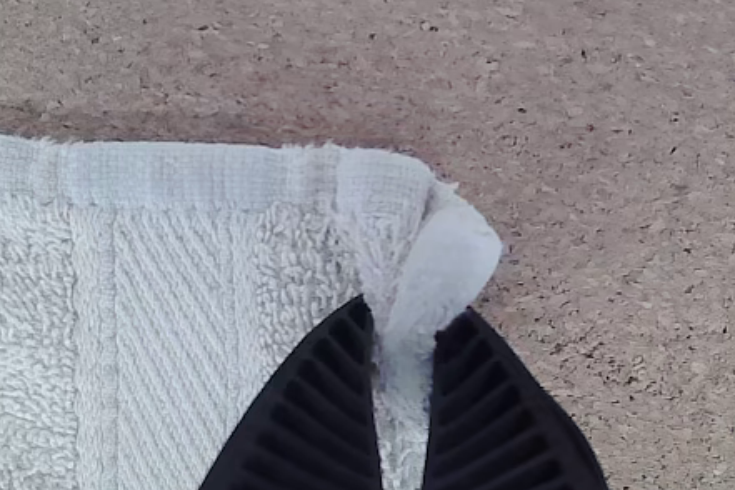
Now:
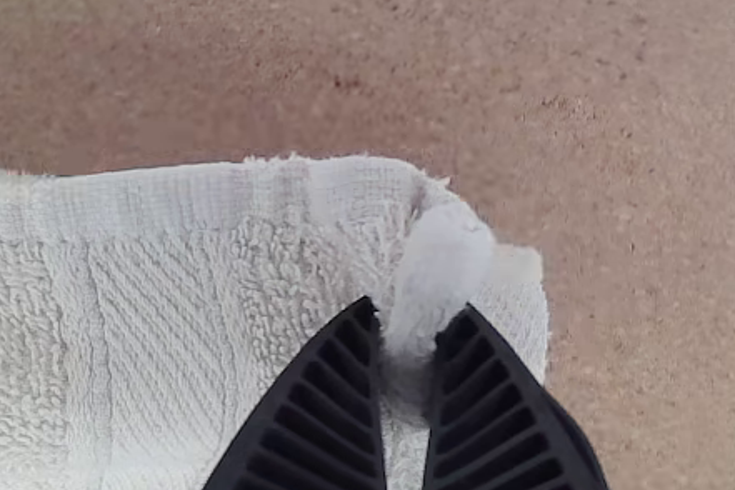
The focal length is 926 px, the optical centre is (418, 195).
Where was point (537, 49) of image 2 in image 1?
out of view
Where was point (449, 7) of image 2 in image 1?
[705, 364]
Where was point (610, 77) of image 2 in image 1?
out of view
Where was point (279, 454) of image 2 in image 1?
on the gripper
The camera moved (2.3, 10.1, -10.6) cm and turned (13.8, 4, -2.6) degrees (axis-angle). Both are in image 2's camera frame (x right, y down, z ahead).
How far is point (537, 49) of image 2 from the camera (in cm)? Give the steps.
Same point in image 1: out of view, so can't triangulate
Depth ~ 22.3 cm
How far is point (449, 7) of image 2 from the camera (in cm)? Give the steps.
Same point in image 1: (705, 364)
Lens distortion: too large to triangulate
Depth ~ 22.3 cm
